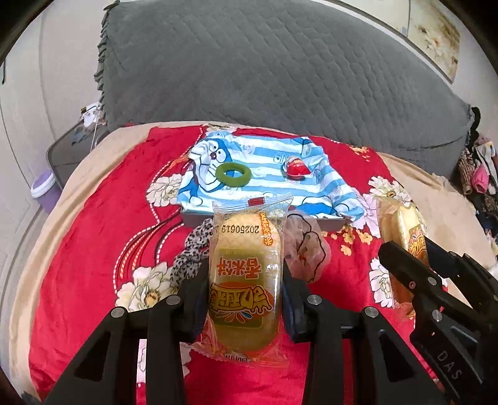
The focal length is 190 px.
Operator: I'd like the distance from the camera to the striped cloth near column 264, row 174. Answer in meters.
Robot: Maybe 0.438 m.
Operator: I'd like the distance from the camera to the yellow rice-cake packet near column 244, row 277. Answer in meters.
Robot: Maybe 0.094 m.
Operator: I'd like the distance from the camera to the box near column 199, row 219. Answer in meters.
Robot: Maybe 0.315 m.
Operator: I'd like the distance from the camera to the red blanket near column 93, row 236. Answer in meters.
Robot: Maybe 0.272 m.
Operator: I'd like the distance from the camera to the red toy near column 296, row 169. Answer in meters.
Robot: Maybe 0.409 m.
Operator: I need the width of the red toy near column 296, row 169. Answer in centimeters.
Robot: I'd put it at 4.8 cm.
